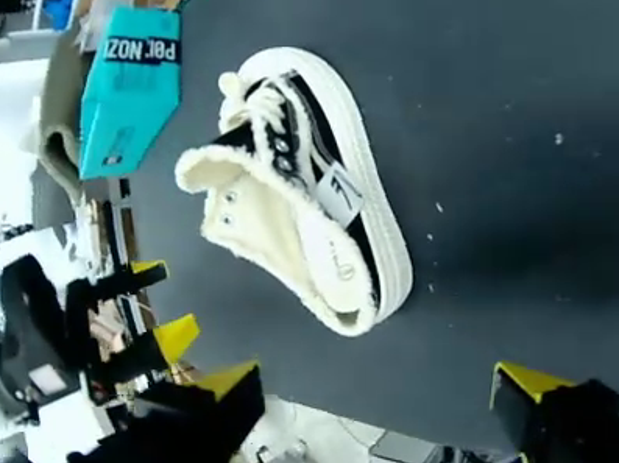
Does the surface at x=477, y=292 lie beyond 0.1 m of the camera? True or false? True.
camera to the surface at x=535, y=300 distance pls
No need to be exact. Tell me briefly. The surface at x=535, y=300 sits 0.18 m from the camera.
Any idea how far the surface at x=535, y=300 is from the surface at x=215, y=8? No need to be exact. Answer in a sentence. From the surface at x=535, y=300 to the surface at x=215, y=8 it is 0.55 m.
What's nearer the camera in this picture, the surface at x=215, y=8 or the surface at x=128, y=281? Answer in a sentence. The nearer to the camera, of the surface at x=215, y=8 and the surface at x=128, y=281, is the surface at x=128, y=281.
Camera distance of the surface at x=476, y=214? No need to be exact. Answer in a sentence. In this image, the depth of the surface at x=476, y=214 is roughly 0.20 m.
